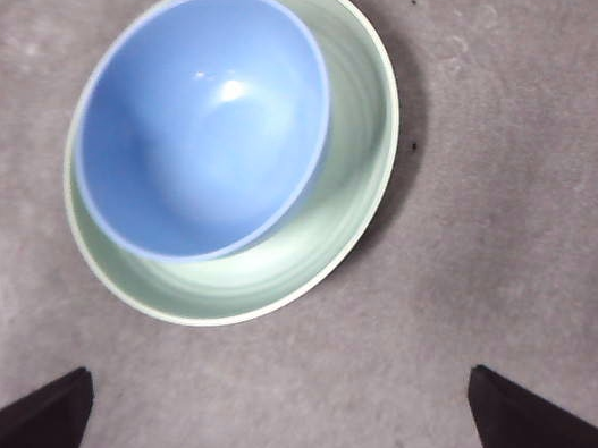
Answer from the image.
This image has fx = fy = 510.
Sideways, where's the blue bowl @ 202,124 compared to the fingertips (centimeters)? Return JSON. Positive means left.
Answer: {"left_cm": 4.8}
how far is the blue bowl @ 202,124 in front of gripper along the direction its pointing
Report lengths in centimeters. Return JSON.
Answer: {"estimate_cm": 21.5}
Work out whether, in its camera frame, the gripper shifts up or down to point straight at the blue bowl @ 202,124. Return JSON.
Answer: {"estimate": "up"}
